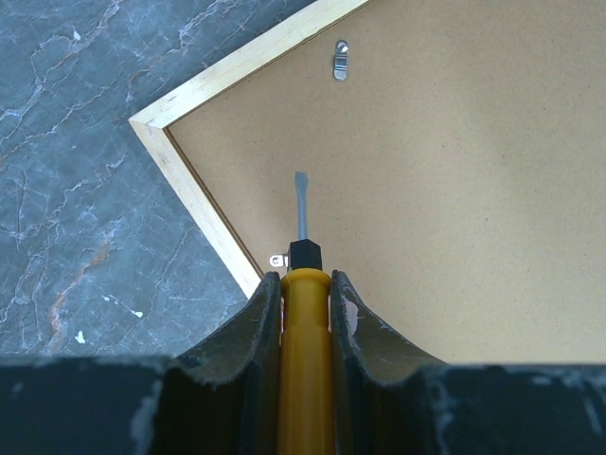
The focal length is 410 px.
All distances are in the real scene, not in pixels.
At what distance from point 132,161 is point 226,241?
8.1 cm

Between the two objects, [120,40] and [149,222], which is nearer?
[120,40]

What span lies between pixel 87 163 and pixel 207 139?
0.08m

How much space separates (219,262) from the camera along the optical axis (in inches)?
11.46

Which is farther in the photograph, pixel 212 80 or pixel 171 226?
pixel 171 226

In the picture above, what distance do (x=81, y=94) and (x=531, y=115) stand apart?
28.8 centimetres

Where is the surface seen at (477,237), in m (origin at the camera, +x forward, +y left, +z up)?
(0.282, -0.122, -0.007)

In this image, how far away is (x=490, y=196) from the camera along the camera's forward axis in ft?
0.90

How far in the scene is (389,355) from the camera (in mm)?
76

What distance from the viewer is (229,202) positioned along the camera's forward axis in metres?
0.27

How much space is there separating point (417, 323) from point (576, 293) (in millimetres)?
121

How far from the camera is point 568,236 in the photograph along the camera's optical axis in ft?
0.93

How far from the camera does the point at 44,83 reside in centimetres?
25.7

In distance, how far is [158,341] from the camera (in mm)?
306

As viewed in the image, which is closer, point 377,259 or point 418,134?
point 418,134

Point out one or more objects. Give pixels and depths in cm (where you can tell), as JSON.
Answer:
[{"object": "small metal clip", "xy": [278, 261]}, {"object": "brown backing board", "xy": [491, 190], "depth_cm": 27.4}, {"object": "screwdriver", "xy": [306, 332], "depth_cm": 11.3}]

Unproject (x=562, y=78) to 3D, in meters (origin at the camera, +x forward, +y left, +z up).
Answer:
(0.256, -0.166, 0.096)

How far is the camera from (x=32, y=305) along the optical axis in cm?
29.5
